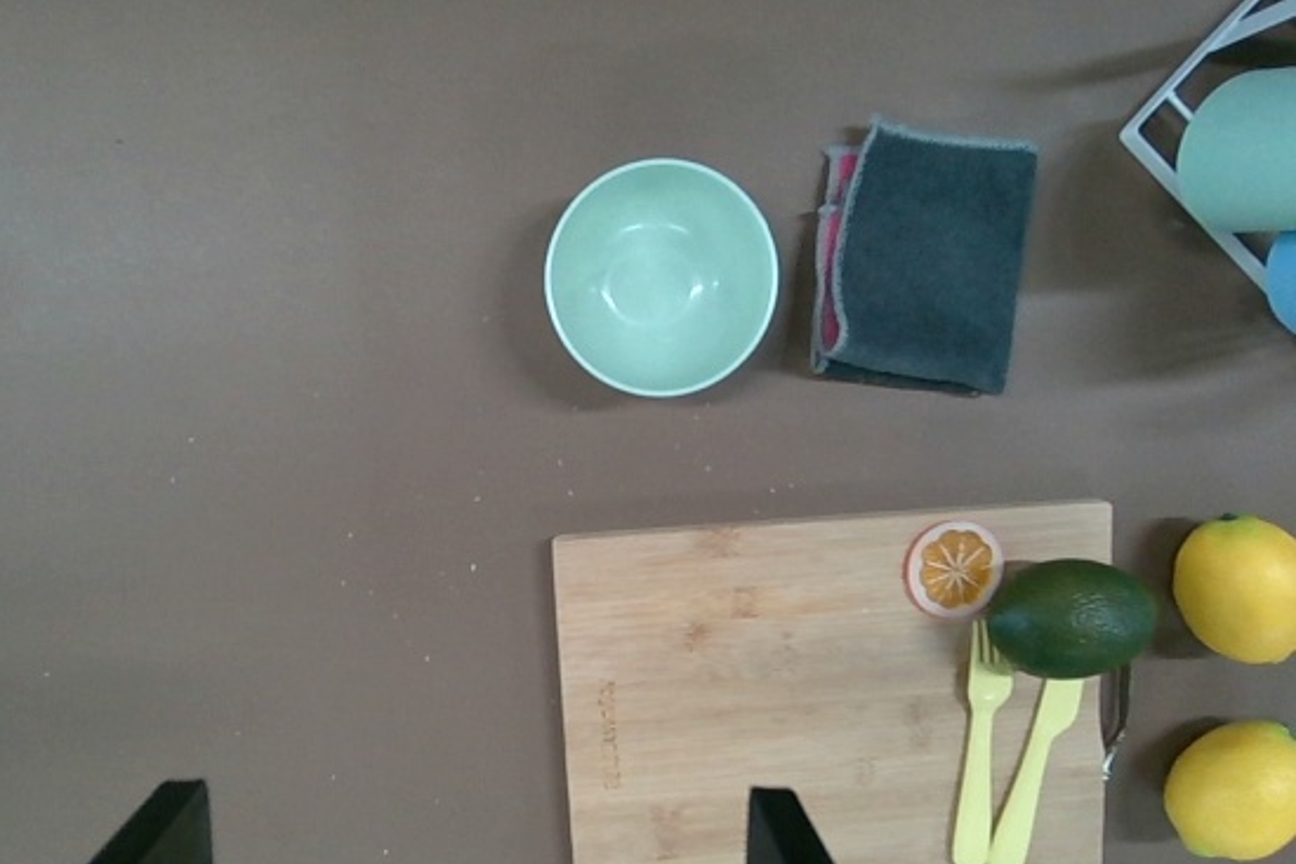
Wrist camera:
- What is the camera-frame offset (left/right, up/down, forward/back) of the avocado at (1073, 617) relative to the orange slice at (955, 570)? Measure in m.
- right 0.039 meters / down 0.020 meters / back 0.053 meters
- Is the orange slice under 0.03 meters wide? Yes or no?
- no
